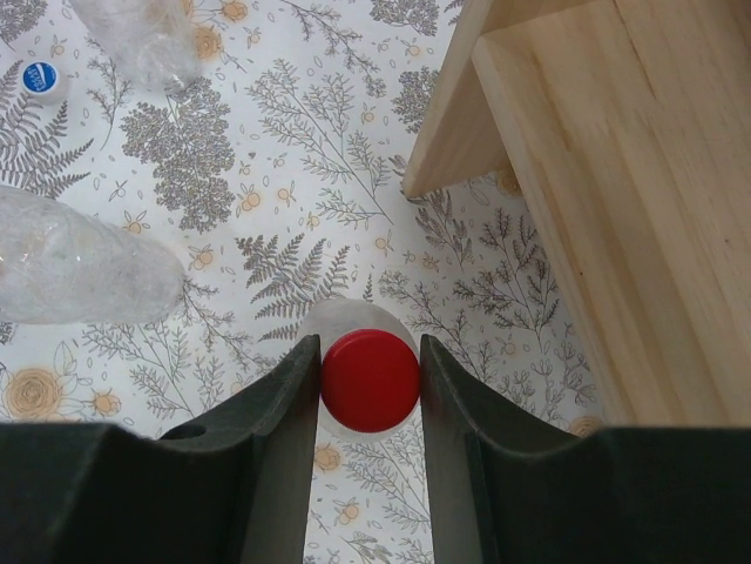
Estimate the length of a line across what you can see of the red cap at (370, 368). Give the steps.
Physical span ≈ 3.2 cm
Opposite edges: (370, 329), (370, 432)
Apparent span = 432 - 329 = 103 px
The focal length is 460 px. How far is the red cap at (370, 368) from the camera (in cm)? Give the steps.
Depth = focal length × physical span / apparent span = 460 × 3.2 / 103 = 14.3 cm
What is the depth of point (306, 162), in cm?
37.8
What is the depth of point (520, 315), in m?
0.376
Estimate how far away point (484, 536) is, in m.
0.064
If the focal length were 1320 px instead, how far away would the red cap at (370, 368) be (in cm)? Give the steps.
Depth = focal length × physical span / apparent span = 1320 × 3.2 / 103 = 41.0 cm
